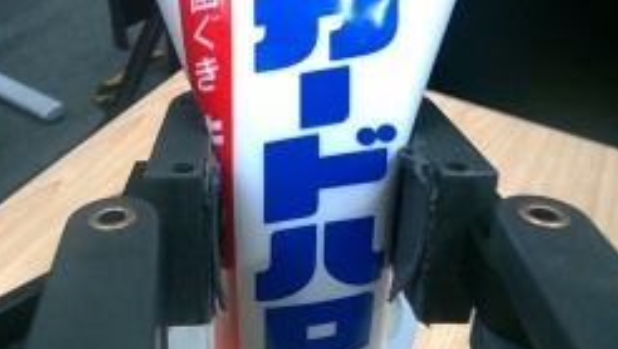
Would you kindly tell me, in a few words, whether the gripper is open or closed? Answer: Partly open, around an object
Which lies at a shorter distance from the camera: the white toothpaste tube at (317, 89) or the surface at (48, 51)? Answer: the white toothpaste tube at (317, 89)
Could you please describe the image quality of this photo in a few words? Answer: Low resolution and slightly blurry
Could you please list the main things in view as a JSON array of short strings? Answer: ["black gripper jaws", "white tube with red stripe and blue Japanese lettering", "light wooden surface", "grey floor", "pale bar-like object on the floor"]
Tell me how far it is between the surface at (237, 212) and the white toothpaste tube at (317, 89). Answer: 1.0 inches
